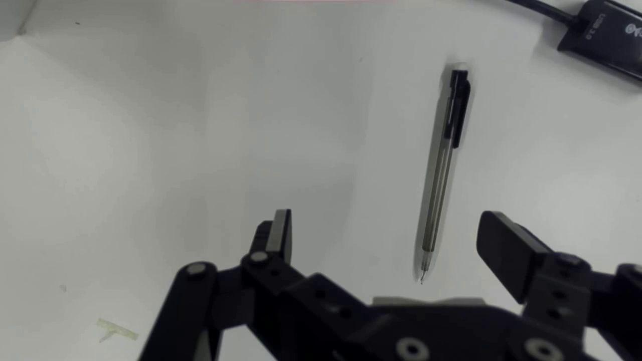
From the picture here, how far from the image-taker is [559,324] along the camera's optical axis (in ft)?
0.259

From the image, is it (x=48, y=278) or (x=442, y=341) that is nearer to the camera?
(x=442, y=341)

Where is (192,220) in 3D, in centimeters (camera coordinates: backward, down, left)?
(-25.1, 3.0, 9.0)

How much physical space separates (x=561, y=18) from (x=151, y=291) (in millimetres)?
330

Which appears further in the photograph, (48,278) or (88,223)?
(48,278)

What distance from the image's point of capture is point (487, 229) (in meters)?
0.152

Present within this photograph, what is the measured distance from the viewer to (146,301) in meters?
0.285

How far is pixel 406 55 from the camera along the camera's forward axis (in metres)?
0.197

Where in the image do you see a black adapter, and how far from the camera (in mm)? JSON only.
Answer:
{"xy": [606, 42], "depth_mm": 172}

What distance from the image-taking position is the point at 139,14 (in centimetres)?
20.2

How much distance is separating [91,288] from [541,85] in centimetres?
35.8

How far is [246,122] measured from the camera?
22.0cm

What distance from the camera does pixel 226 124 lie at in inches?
8.75

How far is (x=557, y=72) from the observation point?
19.3 cm

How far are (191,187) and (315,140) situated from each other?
0.310 ft

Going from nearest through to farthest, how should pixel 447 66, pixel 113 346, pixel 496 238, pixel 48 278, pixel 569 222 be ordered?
pixel 496 238 < pixel 447 66 < pixel 569 222 < pixel 48 278 < pixel 113 346

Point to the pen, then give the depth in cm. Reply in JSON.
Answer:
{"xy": [441, 175], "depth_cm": 21.7}

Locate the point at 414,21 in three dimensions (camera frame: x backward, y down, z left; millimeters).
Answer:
(-190, -88, -55)

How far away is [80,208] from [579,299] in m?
0.296
